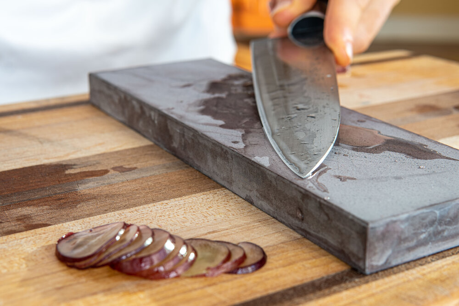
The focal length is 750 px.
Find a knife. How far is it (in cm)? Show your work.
Location: (297, 93)
Endpoints: (293, 22), (304, 177)
Apparent size = sqrt((304 - 293)^2 + (177 - 22)^2) = 155 px
Physical size ≈ 8.5 cm
Depth = focal length * physical size / apparent size = 750 * 8.5 / 155 = 41.1 cm
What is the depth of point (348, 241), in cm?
30.1
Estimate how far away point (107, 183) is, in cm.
36.5
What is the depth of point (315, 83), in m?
0.418
